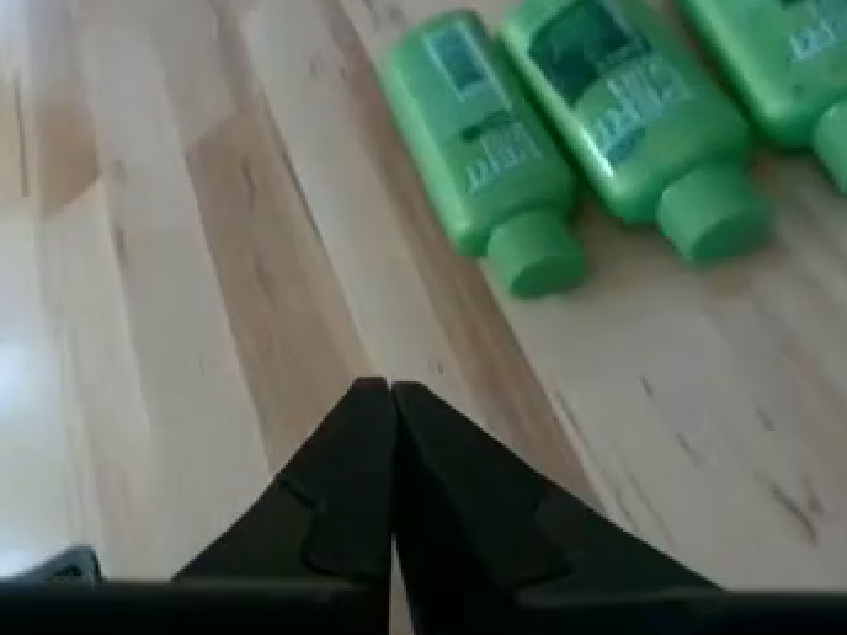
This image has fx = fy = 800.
**Question:** Quick check: width of the bright green bottle seen at [491, 163]? I need it in millimeters. Just the number.
**Answer:** 36

**Question:** How far does the bright green bottle seen at [491, 163] lie from the point of view of this shot? I need it in millimeters. Just the number.
**Answer:** 219

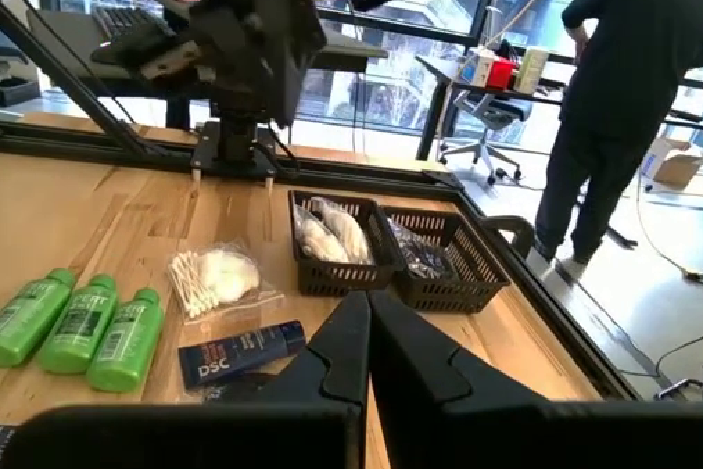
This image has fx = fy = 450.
**Question:** Quick check: width of the white packet seen at [221, 286]? I need it in millimeters. Just the number.
**Answer:** 85

**Question:** How far does the white packet seen at [221, 286] lie from the point of view of this shot? I need it in millimeters. Just the number.
**Answer:** 434

